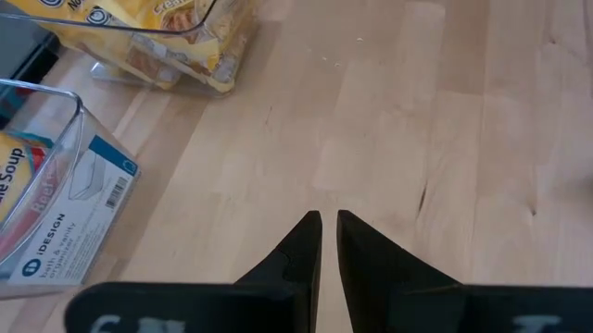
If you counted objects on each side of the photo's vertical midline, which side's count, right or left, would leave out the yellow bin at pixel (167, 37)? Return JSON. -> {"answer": "right"}
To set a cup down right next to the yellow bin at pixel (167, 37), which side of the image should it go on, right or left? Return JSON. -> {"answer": "left"}
